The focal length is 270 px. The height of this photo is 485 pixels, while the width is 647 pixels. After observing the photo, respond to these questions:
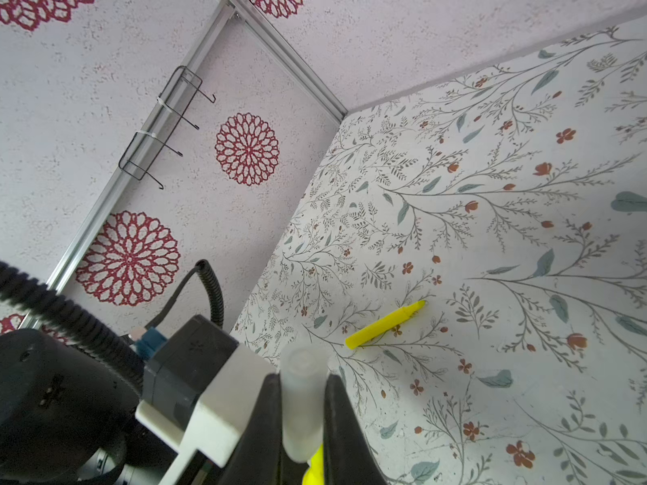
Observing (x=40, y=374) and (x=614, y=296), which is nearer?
(x=40, y=374)

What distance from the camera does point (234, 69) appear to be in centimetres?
64.1

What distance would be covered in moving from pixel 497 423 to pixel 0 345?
343mm

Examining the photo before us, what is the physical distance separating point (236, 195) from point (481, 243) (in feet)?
1.869

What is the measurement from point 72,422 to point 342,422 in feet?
0.447

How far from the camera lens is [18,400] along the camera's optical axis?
0.339ft

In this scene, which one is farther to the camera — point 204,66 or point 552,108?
point 204,66

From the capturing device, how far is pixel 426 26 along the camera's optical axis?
47.8 centimetres

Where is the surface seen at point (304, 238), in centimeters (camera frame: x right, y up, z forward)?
(-4.5, 1.0, 61.3)

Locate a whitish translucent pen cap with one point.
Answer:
(298, 363)

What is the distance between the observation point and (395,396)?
0.316m

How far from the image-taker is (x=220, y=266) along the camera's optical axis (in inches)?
27.96

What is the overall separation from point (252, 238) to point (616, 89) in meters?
0.682

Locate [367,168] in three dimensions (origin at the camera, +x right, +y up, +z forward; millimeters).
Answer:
(86, 140, 556)

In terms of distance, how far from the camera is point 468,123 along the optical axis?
420mm

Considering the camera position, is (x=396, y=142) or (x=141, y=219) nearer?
(x=396, y=142)

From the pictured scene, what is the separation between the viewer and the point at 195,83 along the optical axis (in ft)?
1.903

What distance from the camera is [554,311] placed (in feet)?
0.829
